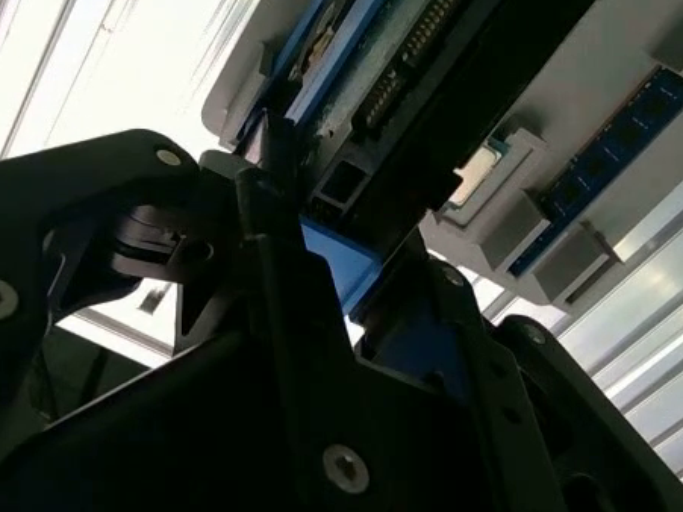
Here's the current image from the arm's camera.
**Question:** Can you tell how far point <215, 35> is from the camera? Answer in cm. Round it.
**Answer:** Around 24 cm.

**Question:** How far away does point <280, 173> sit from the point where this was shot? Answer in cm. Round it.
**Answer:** Around 13 cm.

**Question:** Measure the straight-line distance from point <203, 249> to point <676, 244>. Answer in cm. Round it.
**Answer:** Around 29 cm.

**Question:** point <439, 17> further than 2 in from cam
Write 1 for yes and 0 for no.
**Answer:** 1

